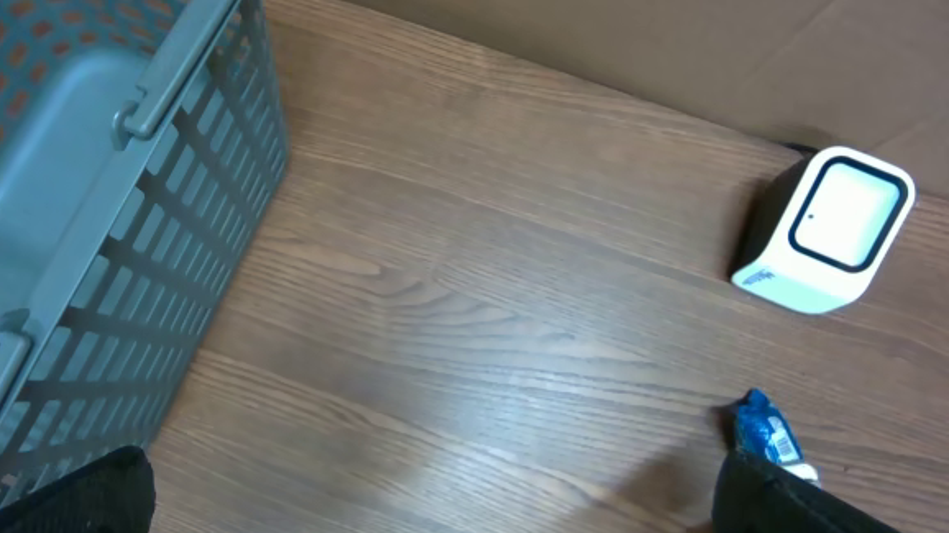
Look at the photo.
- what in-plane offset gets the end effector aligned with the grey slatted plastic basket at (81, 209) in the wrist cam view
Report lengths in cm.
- 13.8 centimeters to the left, 0.8 centimeters up
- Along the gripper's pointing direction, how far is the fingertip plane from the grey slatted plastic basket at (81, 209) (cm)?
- Approximately 13.4 centimeters
